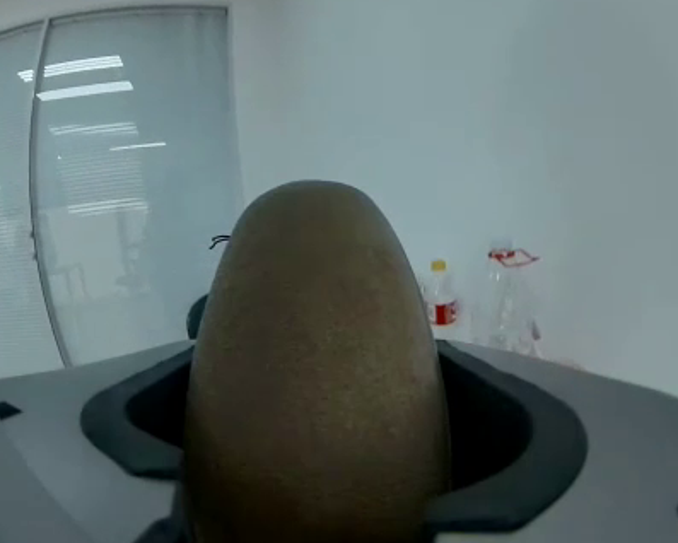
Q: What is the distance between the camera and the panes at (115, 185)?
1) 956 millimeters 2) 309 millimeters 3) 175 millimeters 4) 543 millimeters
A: 1) 956 millimeters
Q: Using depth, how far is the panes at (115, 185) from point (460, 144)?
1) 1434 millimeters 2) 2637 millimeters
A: 1) 1434 millimeters
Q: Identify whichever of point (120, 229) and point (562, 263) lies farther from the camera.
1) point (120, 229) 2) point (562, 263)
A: 1) point (120, 229)
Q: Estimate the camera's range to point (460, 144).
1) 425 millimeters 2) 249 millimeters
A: 1) 425 millimeters
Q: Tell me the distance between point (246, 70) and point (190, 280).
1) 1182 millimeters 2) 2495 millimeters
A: 1) 1182 millimeters
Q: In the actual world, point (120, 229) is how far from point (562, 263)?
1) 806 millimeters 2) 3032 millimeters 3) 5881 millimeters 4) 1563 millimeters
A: 4) 1563 millimeters
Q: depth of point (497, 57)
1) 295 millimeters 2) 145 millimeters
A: 1) 295 millimeters
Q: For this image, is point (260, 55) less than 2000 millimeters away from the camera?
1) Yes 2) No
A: 1) Yes
